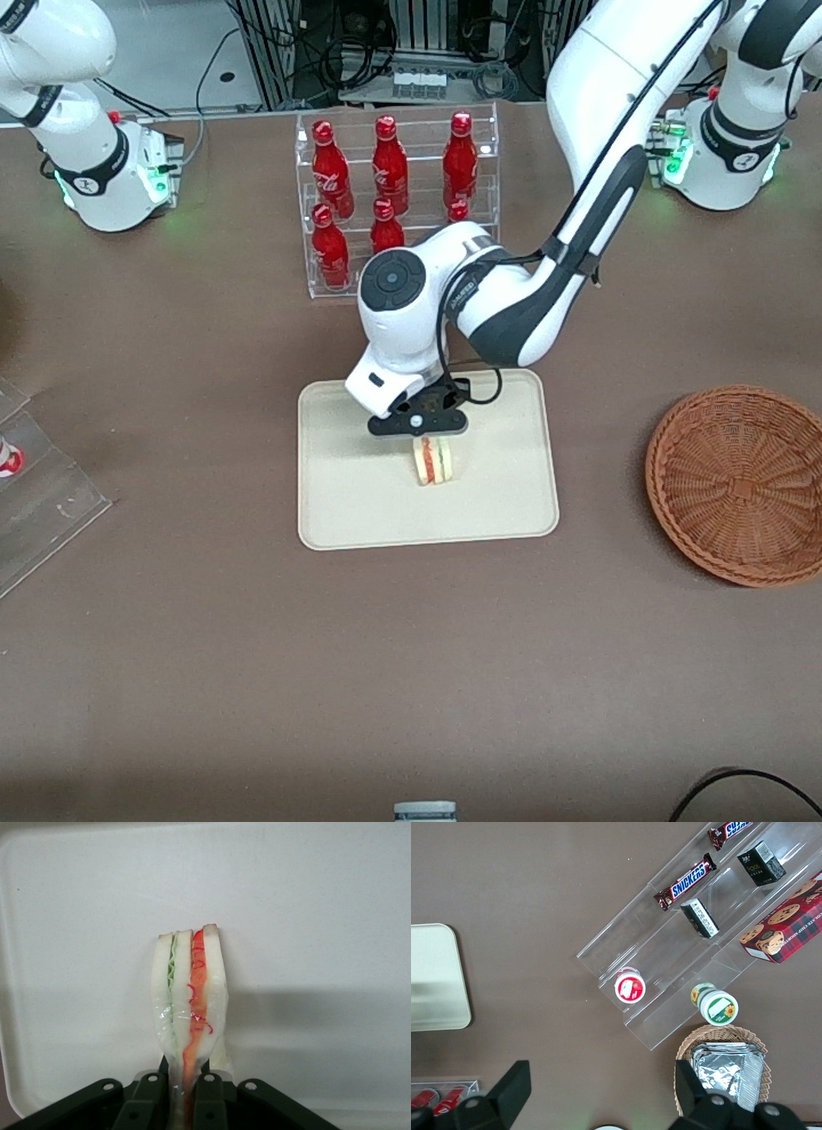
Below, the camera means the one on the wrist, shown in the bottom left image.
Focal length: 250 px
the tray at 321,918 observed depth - 19.3 centimeters
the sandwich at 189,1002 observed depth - 14.1 centimeters
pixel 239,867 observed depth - 19.3 centimeters
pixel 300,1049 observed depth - 20.8 centimeters
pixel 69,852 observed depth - 20.3 centimeters
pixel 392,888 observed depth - 18.6 centimeters
